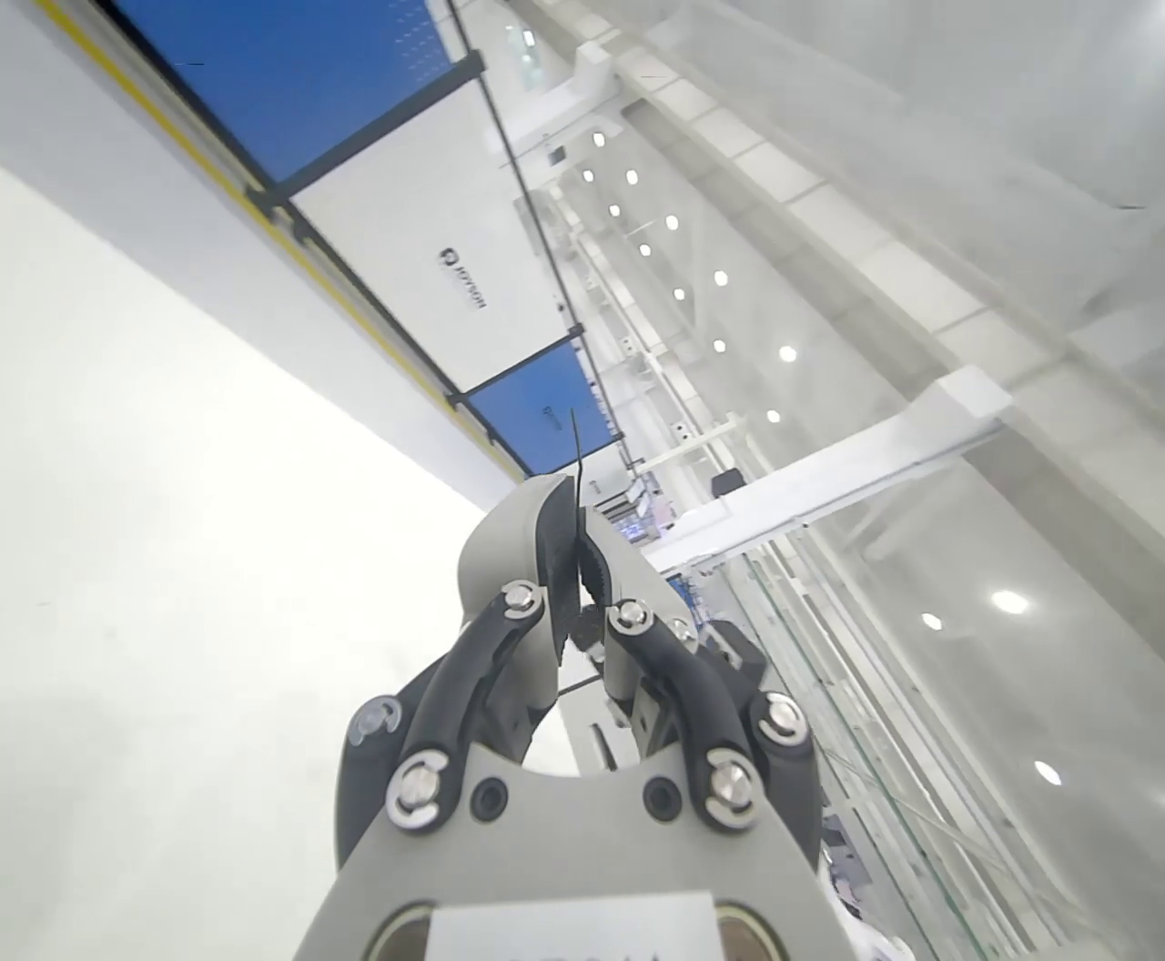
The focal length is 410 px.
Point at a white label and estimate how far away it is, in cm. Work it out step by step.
Location: (467, 929)
Opposite edges: (430, 926), (716, 926)
Apparent size = 716 − 430 = 286 px
True size ≈ 3.8 cm
Depth = focal length × true size / apparent size = 410 × 3.8 / 286 = 5.4 cm
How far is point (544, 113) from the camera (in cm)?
475.6
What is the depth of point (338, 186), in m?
1.698
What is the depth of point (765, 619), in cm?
524.3
